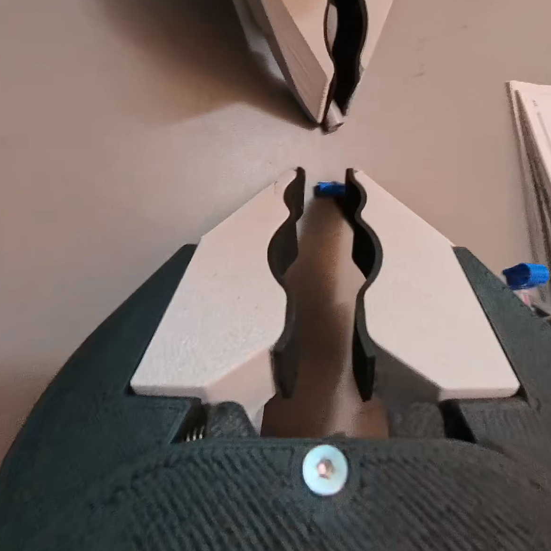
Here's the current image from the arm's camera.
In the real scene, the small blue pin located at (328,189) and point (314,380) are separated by 75 millimeters, point to point.
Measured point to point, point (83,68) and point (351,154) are 105 millimeters apart.
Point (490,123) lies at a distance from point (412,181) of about 59 millimeters.
